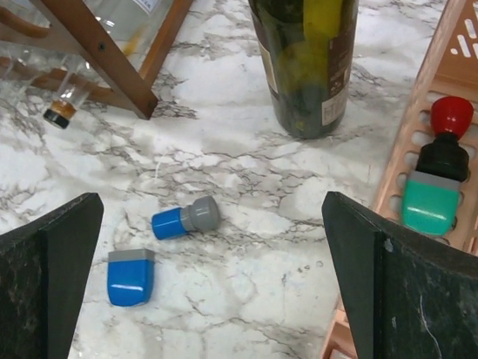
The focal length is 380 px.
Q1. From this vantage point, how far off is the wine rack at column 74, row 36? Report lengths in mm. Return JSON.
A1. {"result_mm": 318}

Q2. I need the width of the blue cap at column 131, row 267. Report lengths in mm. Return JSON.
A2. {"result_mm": 45}

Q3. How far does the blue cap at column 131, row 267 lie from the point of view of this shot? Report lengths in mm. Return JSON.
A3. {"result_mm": 366}

